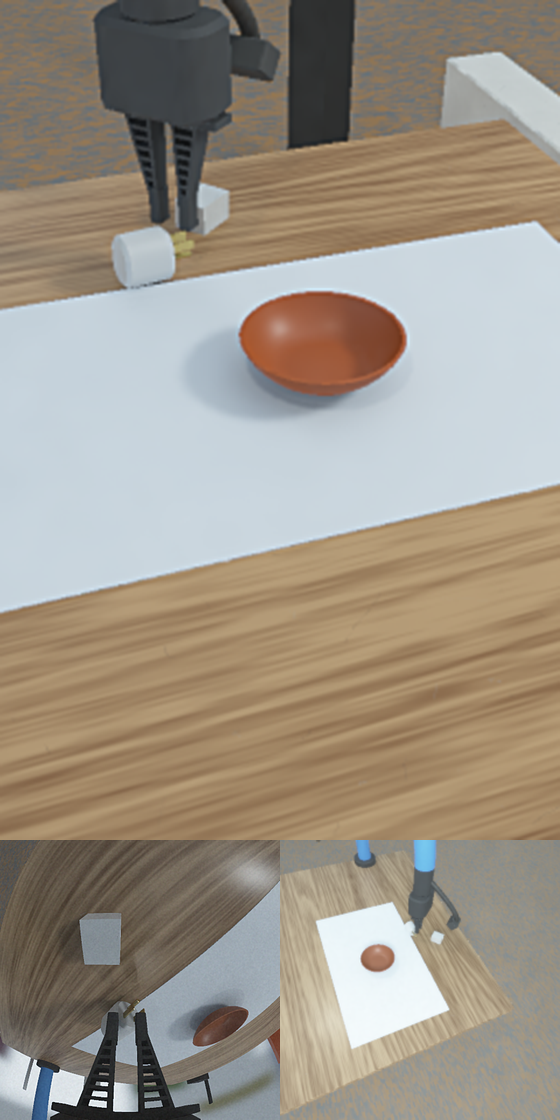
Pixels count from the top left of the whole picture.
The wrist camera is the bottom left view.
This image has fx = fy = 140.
- Along the direction of approach, how far does the block at [101, 938] lie ahead of the tips? Roughly is fine.
- ~10 mm
- Along the direction of approach, how far does the bowl at [220, 1025] lie ahead of the tips? Roughly is fine.
- ~33 mm
- The bowl at [220, 1025]: left or right of the hand?
- Right
- How far should the hand move laterally to line up with the block at [101, 938]? Roughly is fine.
- Left by 17 mm
